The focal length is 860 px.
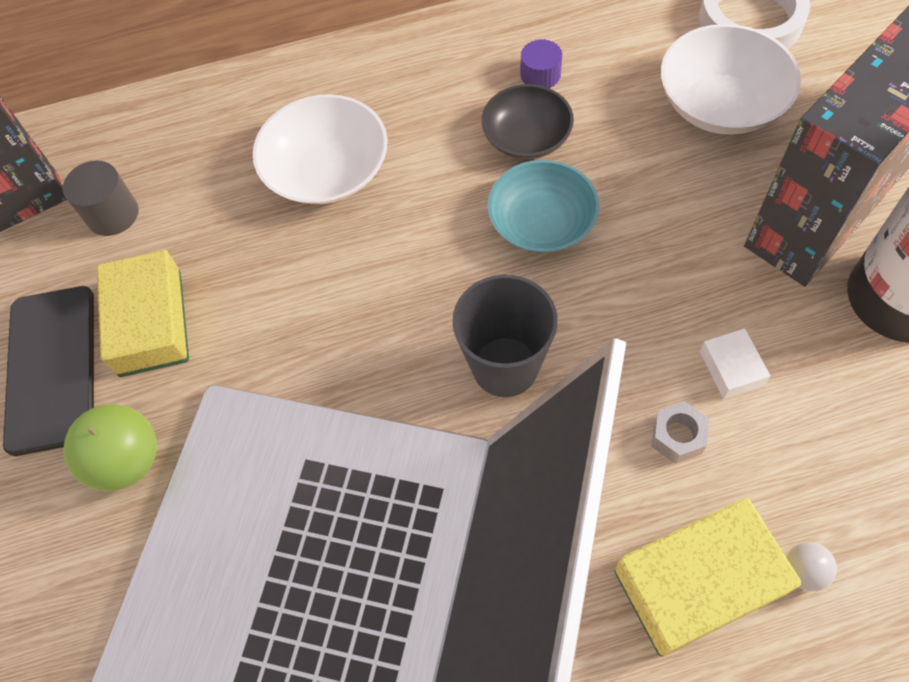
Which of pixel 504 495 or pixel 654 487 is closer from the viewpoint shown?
pixel 504 495

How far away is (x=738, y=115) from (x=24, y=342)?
0.672m

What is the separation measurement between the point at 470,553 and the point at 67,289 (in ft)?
1.409

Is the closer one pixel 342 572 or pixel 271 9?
pixel 342 572

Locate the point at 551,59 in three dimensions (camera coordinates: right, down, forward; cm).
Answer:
(9.3, -26.9, 82.5)

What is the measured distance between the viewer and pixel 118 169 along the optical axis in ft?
2.720

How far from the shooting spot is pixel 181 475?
67.3 centimetres

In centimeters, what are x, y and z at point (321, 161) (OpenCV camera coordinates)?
(-12.5, -16.9, 81.4)

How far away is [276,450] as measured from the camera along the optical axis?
2.224 ft

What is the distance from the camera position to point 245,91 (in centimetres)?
86.4

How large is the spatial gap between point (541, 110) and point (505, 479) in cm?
39.6

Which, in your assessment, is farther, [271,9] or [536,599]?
[271,9]

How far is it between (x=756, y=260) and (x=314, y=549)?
1.441ft

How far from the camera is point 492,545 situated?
566mm

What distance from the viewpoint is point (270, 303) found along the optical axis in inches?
29.62

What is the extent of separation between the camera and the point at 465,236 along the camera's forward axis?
77.2cm

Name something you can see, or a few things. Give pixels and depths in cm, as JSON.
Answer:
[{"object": "phone", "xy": [48, 368], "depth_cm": 72.6}, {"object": "bowl", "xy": [543, 206], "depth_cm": 77.7}]

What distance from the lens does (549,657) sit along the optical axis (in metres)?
0.415
